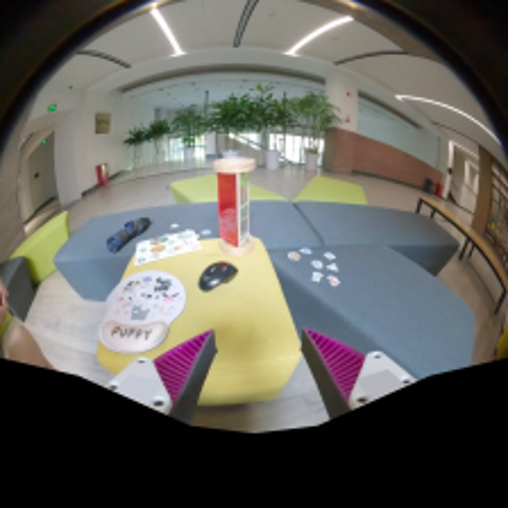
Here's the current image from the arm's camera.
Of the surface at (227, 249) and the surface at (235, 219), the surface at (235, 219) is higher.
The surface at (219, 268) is 1.2 inches above the table.
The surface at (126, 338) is 0.7 inches above the table.
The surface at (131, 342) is 0.7 inches above the table.
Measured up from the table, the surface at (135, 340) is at 0.7 inches.
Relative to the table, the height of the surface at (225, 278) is 0.7 inches.
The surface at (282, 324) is 0.0 inches above the table.
